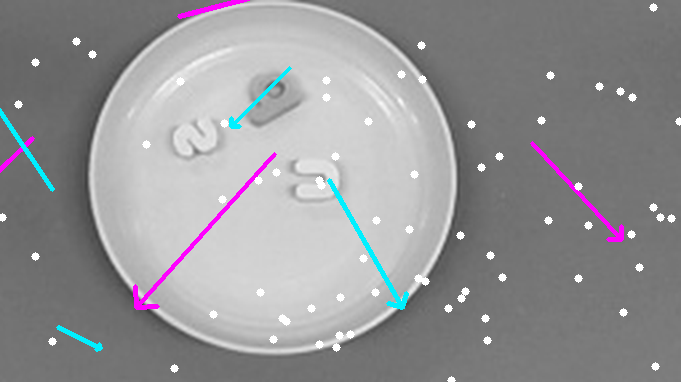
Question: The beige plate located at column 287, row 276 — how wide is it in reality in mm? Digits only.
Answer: 199

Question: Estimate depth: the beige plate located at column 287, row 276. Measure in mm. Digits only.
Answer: 566

